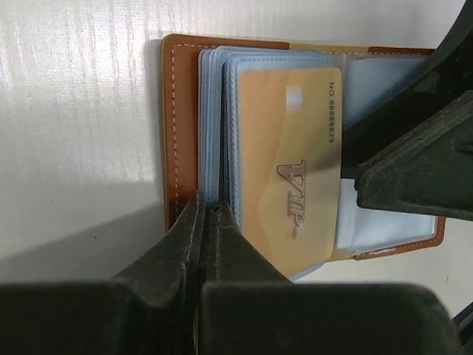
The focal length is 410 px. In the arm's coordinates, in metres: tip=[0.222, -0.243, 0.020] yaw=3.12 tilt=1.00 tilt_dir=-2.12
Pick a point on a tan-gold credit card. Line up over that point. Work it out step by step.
Tan-gold credit card: at (288, 106)
Going straight down, the gripper lands at: (197, 208)
Error right in the image ≈ 0.029 m
Error up in the image ≈ 0.039 m
Image right, in the arm's axes = (cos(yaw), sin(yaw)) = (cos(3.12), sin(3.12)) = (-1.000, 0.022)
Image up, in the arm's axes = (-sin(yaw), cos(yaw)) = (-0.022, -1.000)
Move = error right × image right + error up × image up = 0.029 × (-1.000, 0.022) + 0.039 × (-0.022, -1.000) = (-0.030, -0.038) m
Goal = tip + move = (0.222, -0.243) + (-0.030, -0.038) = (0.192, -0.281) m
Distance to move = √((-0.030)² + (-0.038)²) = 0.048 m
Already lined up (within 0.02 m)? 0.048 ≥ 0.02, so no
